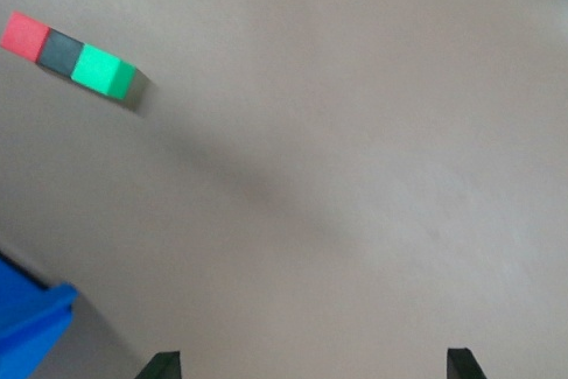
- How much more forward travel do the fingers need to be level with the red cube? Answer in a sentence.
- In the gripper's forward direction, the gap from the tips to the red cube measures 0.272 meters.
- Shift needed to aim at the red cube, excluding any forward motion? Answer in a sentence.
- The planar move that aligns the end effector with the red cube is 0.283 meters to the left and 0.176 meters up.
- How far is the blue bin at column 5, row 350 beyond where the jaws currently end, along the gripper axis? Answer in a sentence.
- Measured along the approach axis, the fingertips are short of the blue bin by 0.172 meters.
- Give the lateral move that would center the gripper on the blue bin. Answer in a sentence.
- The sideways correction needed to align the end effector with the blue bin is 0.247 meters to the left.
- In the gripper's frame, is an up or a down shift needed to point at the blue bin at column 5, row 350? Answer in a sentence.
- To aim directly at the blue bin at column 5, row 350, the end effector must shift, in its own frame, down.
